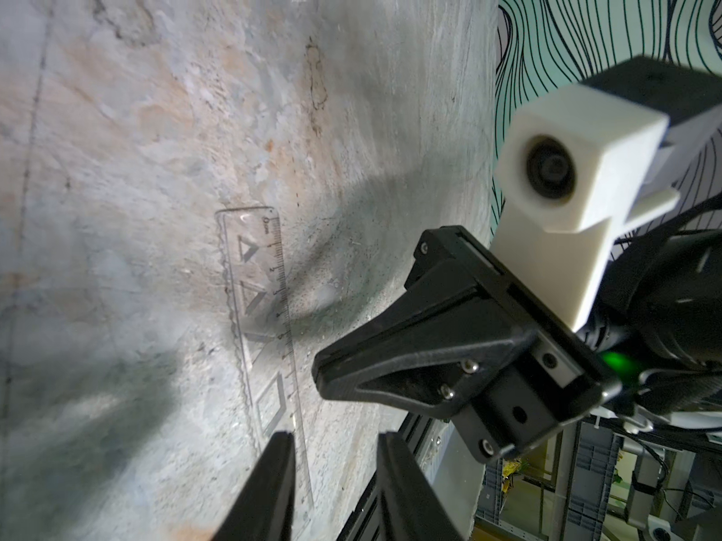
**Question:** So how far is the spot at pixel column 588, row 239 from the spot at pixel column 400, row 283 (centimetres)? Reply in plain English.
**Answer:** Measured in 3D, the distance from the spot at pixel column 588, row 239 to the spot at pixel column 400, row 283 is 15.5 cm.

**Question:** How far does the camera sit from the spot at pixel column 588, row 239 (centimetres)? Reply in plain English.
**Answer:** In camera coordinates, the spot at pixel column 588, row 239 has a depth of 11.2 cm.

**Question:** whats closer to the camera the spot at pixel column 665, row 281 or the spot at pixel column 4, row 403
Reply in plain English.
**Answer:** In the comparison between the spot at pixel column 665, row 281 and the spot at pixel column 4, row 403, the closer to the camera is the spot at pixel column 4, row 403.

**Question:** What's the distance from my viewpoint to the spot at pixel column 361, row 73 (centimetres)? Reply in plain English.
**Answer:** The spot at pixel column 361, row 73 lies at roughly 18.5 cm from the camera.

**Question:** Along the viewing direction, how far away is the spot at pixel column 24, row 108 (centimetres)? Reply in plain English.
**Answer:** The distance between the camera and the spot at pixel column 24, row 108 comes out to 6.3 cm.

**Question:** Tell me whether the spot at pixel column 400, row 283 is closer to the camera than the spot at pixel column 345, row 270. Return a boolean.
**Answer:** false

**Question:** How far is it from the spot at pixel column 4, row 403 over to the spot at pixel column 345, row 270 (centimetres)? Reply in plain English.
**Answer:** distance from the spot at pixel column 4, row 403 to the spot at pixel column 345, row 270 is roughly 14.4 cm

